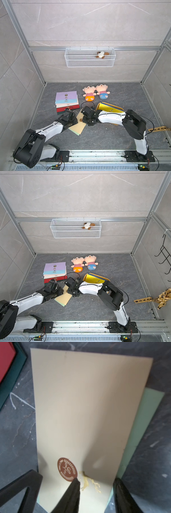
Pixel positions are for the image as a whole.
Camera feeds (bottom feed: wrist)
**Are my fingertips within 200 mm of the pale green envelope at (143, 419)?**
yep

